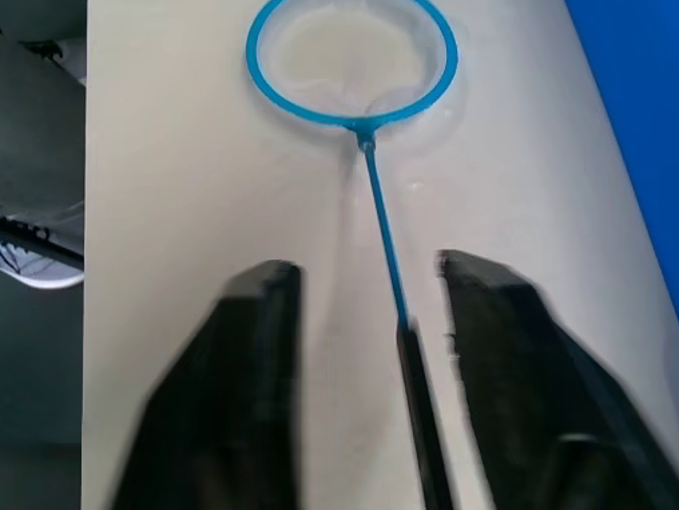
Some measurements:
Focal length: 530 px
more remote of the point at x=127, y=469 and the point at x=349, y=86 ... The point at x=349, y=86
direct distance the point at x=521, y=143–the point at x=316, y=240 ... 3 inches
the point at x=400, y=80 range from camera ... 8 inches
point-to-point distance the point at x=619, y=181–the point at x=400, y=80 ... 3 inches
range to the point at x=521, y=143 ... 7 inches
measured distance the point at x=349, y=86 to the point at x=627, y=250 ... 4 inches
depth at the point at x=316, y=240 ... 7 inches
